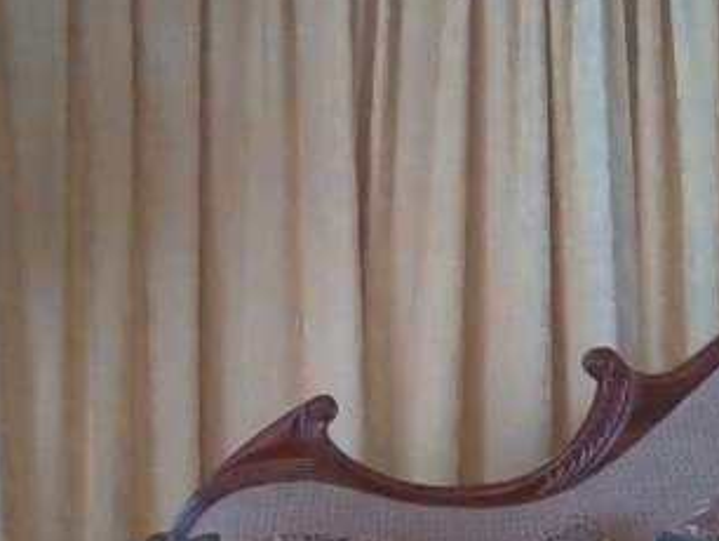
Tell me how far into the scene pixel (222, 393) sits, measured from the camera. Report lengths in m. approximately 2.322 metres
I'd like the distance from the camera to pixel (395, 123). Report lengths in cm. approximately 236.7 centimetres
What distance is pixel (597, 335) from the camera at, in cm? approximately 227.4 centimetres
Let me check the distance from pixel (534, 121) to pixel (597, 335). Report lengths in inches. approximately 22.0 inches
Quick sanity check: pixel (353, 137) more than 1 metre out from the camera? yes
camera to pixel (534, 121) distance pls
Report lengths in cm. approximately 234.3 centimetres
